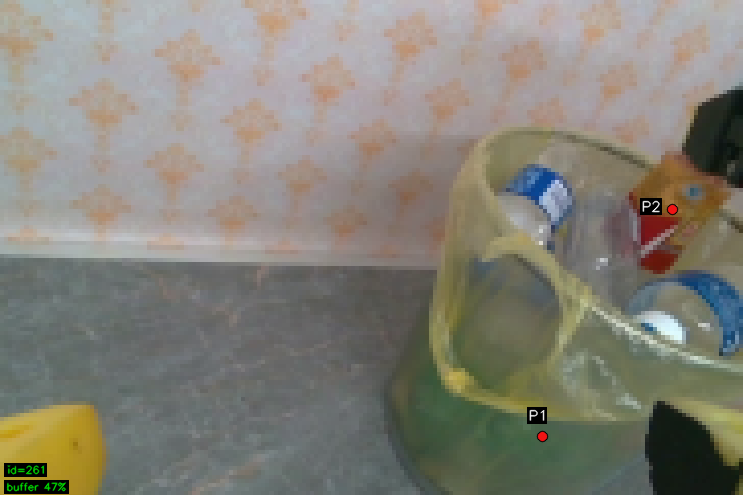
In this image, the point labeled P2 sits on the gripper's right.
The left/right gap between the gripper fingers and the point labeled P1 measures 12.0 cm right.
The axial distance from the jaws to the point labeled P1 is 21.8 cm.
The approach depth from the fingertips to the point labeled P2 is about 32.5 cm.
